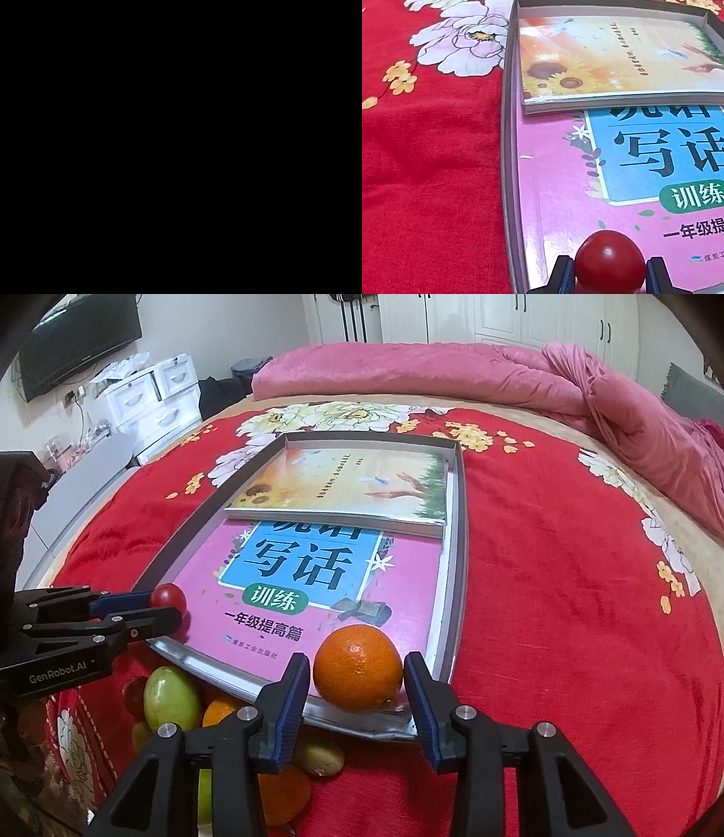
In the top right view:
Depth reading at the red floral bedspread near 379,173?
(A) 10.7 cm (B) 18.4 cm
B
Which of these two is further from the camera: the spot at pixel 723,196, the red tomato near 610,269?
(A) the red tomato near 610,269 (B) the spot at pixel 723,196
B
Distance of the spot at pixel 452,112 from the lens?
(A) 19.9 cm (B) 9.5 cm
A
I'm checking: the spot at pixel 480,117 further than 16 cm from the camera?
(A) No (B) Yes
B
